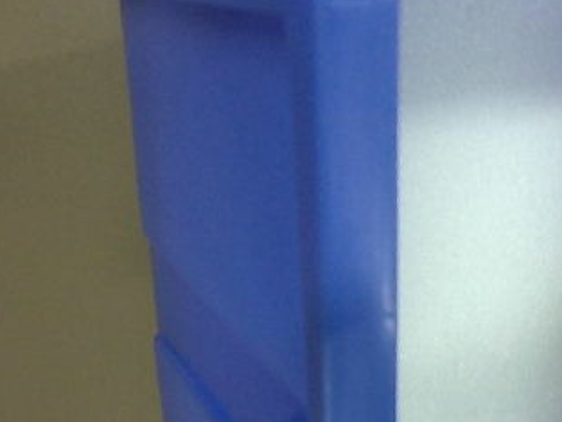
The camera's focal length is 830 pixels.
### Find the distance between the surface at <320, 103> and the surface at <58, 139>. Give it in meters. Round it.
About 0.24 meters.

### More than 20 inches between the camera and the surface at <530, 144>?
no

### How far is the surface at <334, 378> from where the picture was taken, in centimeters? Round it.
I'd estimate 11 centimeters.

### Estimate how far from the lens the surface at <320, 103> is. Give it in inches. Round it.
Roughly 4 inches.

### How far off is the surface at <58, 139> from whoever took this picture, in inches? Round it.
Roughly 12 inches.

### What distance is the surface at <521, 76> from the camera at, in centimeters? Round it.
That's 23 centimeters.

